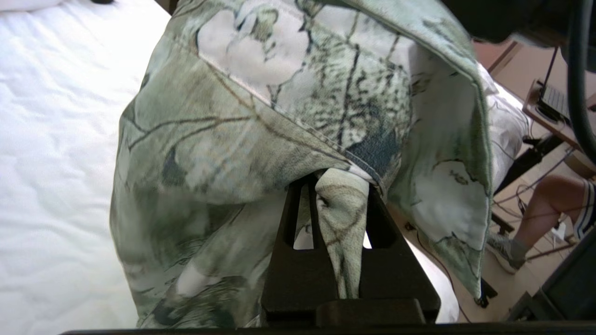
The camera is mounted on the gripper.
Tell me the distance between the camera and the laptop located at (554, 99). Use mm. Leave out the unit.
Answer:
1133
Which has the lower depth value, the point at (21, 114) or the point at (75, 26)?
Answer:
point at (21, 114)
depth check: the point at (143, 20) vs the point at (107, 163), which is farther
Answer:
point at (143, 20)
